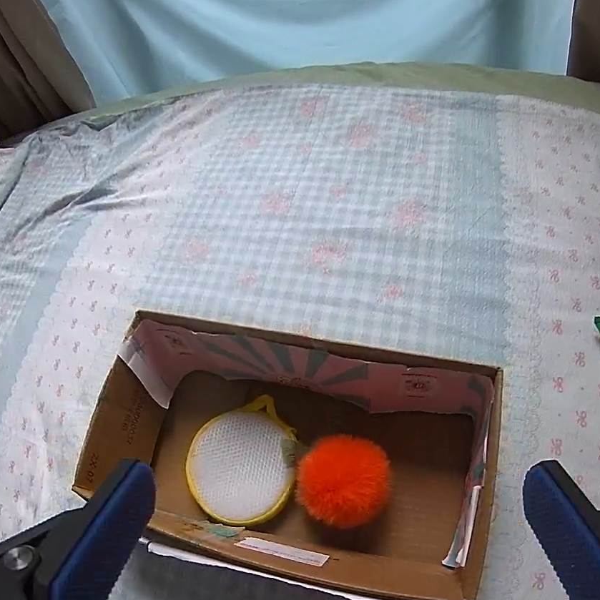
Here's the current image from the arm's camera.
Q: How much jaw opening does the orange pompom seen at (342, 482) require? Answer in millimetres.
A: ~73mm.
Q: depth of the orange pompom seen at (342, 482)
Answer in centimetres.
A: ~32.0cm.
